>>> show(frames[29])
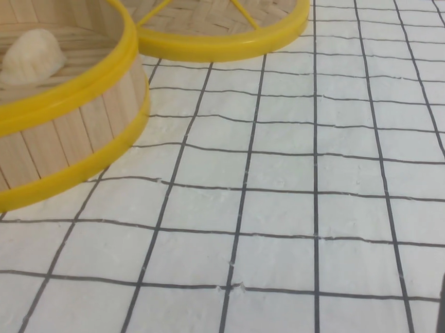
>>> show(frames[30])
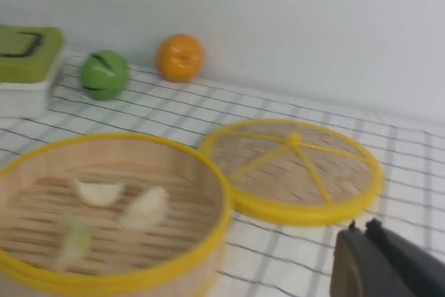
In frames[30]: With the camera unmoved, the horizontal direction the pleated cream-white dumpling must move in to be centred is right.
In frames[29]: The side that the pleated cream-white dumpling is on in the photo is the left.
